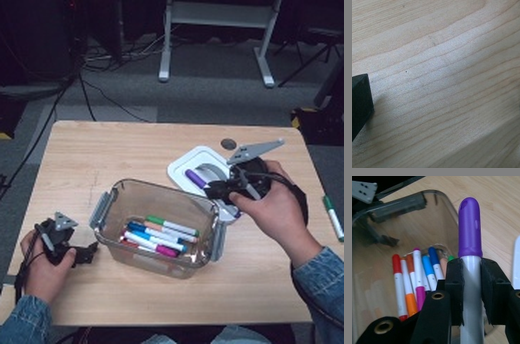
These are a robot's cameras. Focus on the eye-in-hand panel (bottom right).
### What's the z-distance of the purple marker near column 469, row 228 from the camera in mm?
109

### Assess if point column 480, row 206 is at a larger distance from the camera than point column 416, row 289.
Yes.

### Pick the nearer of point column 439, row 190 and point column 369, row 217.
point column 369, row 217

